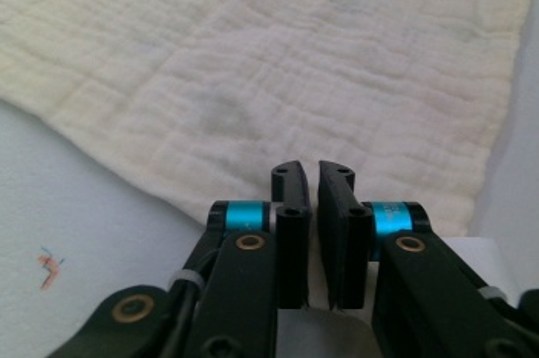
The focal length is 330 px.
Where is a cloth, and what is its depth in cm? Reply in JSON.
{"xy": [204, 86], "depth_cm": 14.1}
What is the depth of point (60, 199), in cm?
11.5
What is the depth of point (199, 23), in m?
0.161
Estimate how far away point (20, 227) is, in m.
0.110
